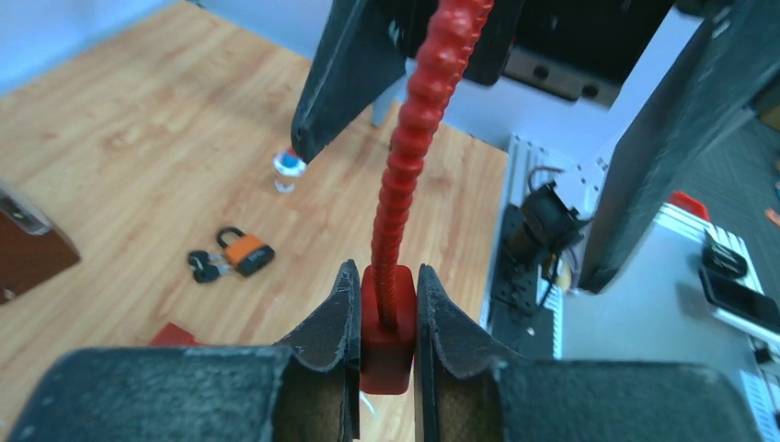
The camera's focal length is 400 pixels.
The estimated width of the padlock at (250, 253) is 4.4 centimeters.
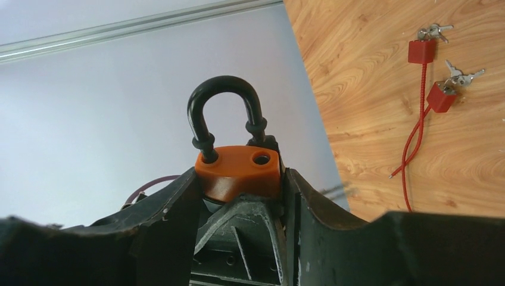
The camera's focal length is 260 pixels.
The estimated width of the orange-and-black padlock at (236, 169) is 3.6 centimeters.
